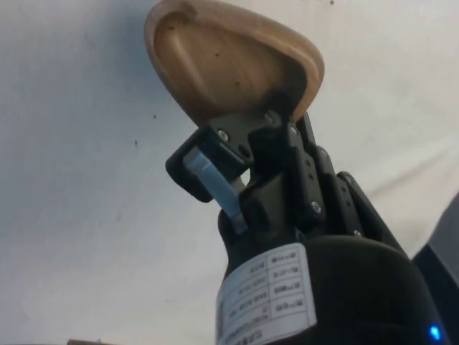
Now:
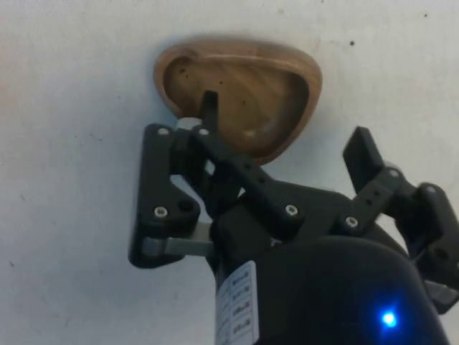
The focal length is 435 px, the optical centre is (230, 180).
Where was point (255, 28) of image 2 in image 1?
out of view
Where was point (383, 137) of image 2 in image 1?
[330, 92]
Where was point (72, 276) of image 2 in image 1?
[19, 186]
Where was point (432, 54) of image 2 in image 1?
[383, 28]
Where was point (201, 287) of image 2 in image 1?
[145, 211]
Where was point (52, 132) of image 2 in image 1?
[48, 27]
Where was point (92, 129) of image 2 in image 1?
[89, 32]
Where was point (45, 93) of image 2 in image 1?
out of view
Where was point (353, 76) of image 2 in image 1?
[324, 33]
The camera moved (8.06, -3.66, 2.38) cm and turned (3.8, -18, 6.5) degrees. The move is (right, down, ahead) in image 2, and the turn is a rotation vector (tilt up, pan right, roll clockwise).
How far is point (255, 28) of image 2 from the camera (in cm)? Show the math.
Match in image 1: out of view, so can't triangulate
Depth ≈ 25.0 cm
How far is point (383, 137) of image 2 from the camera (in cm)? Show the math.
Match in image 1: (330, 92)
Lens distortion: small
Without the rotation = (330, 92) rotated by (-3.8, 18, -6.5) degrees = (477, 92)
Parallax in x = 477 - 383 = 94 px
Pixels from centre = 477 - 230 = 247 px
Depth = (focal length · move right - pixels from centre · move ahead) / parallax = (435 · 8.06 - 247 · 2.38) / 94 = (3506.1 - 587.86) / 94 = 2918.24 / 94 = 31.0 cm
